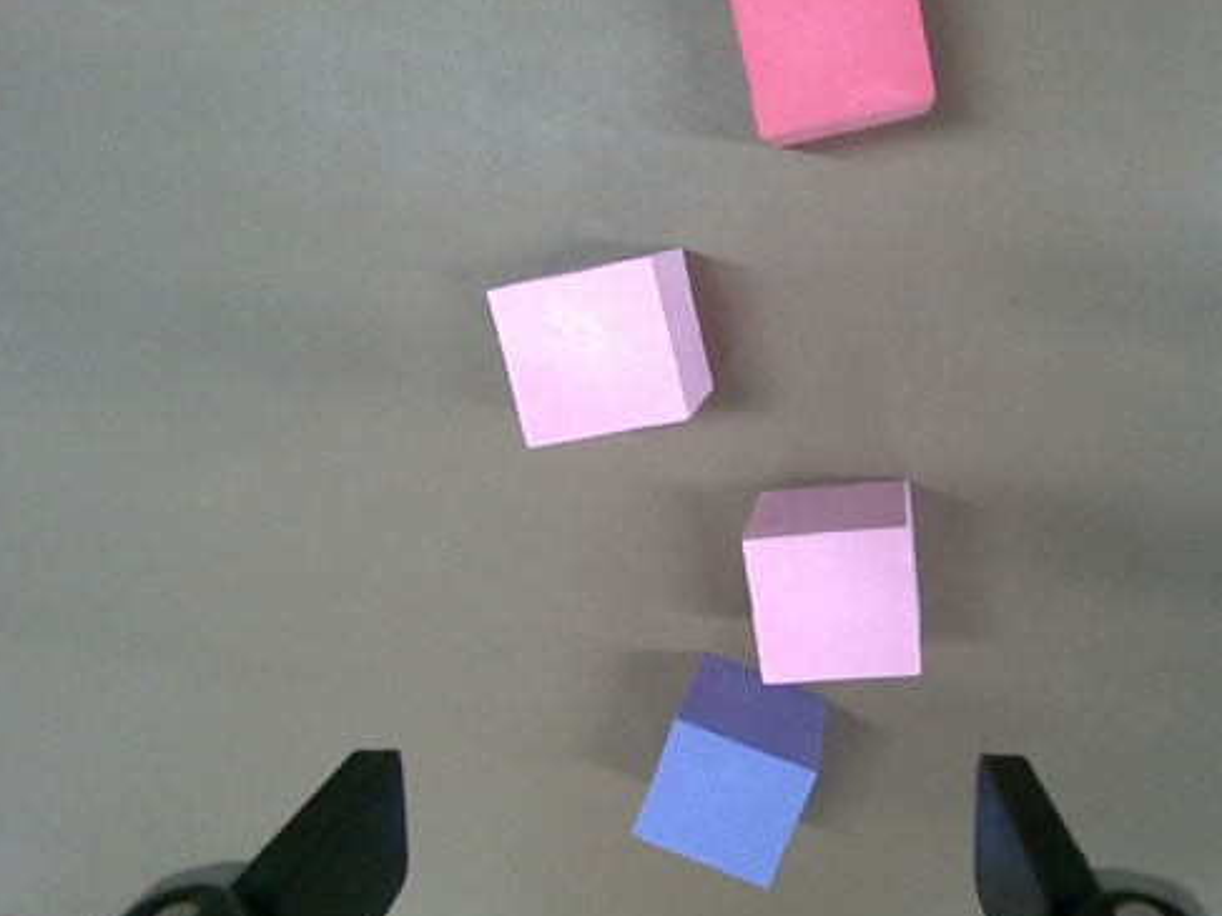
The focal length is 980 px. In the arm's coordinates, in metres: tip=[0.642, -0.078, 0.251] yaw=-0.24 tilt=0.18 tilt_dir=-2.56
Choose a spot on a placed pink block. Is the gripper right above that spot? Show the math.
Placed pink block: pixel (829, 550)
Spot straight below the gripper: (798, 458)
Gap right in the image ~ 0.014 m
Gap up in the image ~ -0.021 m
Image right, in the arm's axes = (cos(yaw), sin(yaw)) = (cos(-0.24), sin(-0.24)) = (0.971, -0.238)
Image up, in the arm's axes = (-sin(yaw), cos(yaw)) = (0.238, 0.971)
Move = gap right * image right + gap up * image up = 0.014 * (0.971, -0.238) + (-0.021) * (0.238, 0.971) = (0.009, -0.024) m
New position = tip + move = (0.642, -0.078) + (0.009, -0.024) = (0.651, -0.102) m
Distance to move = sqrt(0.009**2 + (-0.024)**2) = 0.026 m
Lined up (within 0.02 m)? 0.026 >= 0.02, so no
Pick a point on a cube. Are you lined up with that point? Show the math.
Cube: pixel (738, 764)
Spot straight below the gripper: (798, 458)
Gap right in the image ~ -0.022 m
Gap up in the image ~ -0.112 m
Image right, in the arm's axes = (cos(yaw), sin(yaw)) = (cos(-0.24), sin(-0.24)) = (0.971, -0.238)
Image up, in the arm's axes = (-sin(yaw), cos(yaw)) = (0.238, 0.971)
Move = gap right * image right + gap up * image up = -0.022 * (0.971, -0.238) + (-0.112) * (0.238, 0.971) = (-0.048, -0.104) m
New position = tip + move = (0.642, -0.078) + (-0.048, -0.104) = (0.594, -0.182) m
Distance to move = sqrt((-0.048)**2 + (-0.104)**2) = 0.115 m
Lined up (within 0.02 m)? 0.115 >= 0.02, so no
